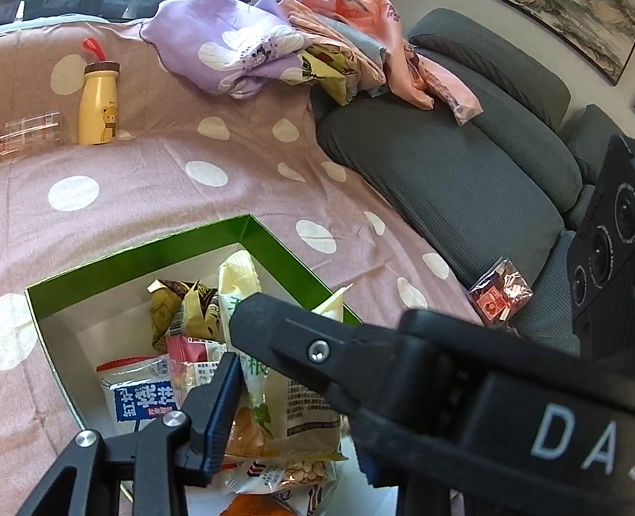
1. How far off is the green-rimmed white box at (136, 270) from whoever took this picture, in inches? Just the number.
8
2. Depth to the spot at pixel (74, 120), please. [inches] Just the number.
13
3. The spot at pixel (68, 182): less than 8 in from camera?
No
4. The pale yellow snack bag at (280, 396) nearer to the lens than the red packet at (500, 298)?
Yes
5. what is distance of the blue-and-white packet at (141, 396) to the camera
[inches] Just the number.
6
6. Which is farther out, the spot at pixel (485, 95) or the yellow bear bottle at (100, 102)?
spot at pixel (485, 95)
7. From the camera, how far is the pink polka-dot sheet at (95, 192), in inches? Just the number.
11
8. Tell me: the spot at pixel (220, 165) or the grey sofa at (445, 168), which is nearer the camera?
spot at pixel (220, 165)
